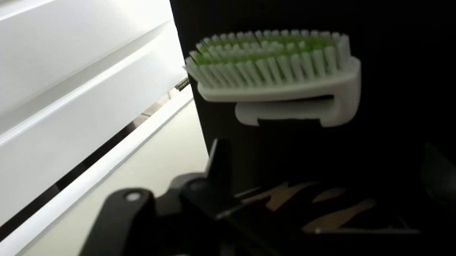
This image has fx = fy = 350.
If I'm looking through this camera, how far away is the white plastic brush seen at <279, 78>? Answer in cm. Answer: Roughly 19.7 centimetres.
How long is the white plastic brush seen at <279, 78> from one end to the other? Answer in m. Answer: Roughly 0.103 metres.
